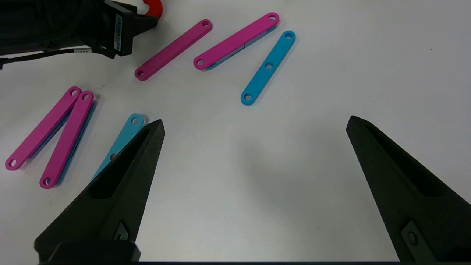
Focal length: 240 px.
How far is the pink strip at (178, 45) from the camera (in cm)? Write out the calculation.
Actual size ≈ 12.7 cm
Edge pixels: (137, 77), (210, 21)
Size in the image = √((210 − 137)² + (77 − 21)²) = 92 px
Distance from the camera = focal length × actual size ÷ size in the image = 240 × 12.7 ÷ 92 = 33.1 cm
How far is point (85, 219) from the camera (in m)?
0.069
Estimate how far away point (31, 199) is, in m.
0.289
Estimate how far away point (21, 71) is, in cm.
35.0
